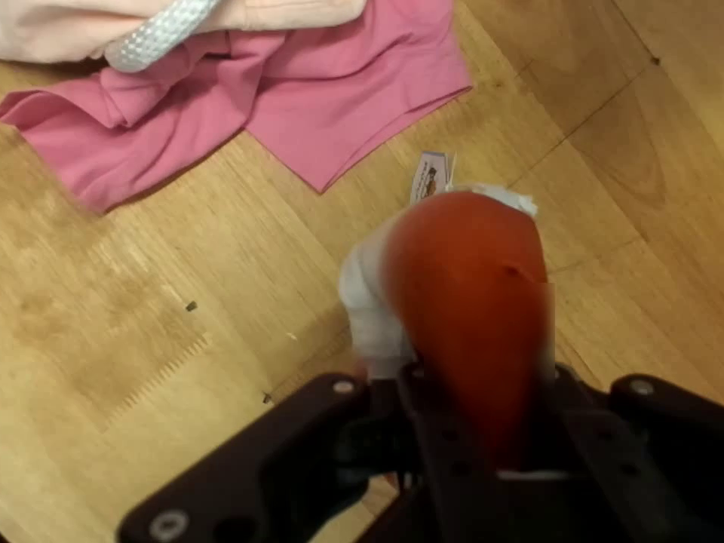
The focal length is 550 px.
<question>How far is the spot at pixel 136,444 from where the picture was taken? Tell me briefly.</question>
<answer>11.5 inches or so.</answer>
<question>Would the spot at pixel 441,319 be more than 3 inches from the camera in this shot?</question>
<answer>yes</answer>
<question>Of the spot at pixel 716,372 and the spot at pixel 96,516, which sits deeper in the scene? Tell me briefly.</question>
<answer>The spot at pixel 716,372 is more distant.</answer>
<question>depth check: the spot at pixel 562,470 beyond the spot at pixel 417,133?</question>
<answer>no</answer>
<question>Tell me if the spot at pixel 707,387 is beyond 7.7 inches from the camera.</question>
<answer>yes</answer>
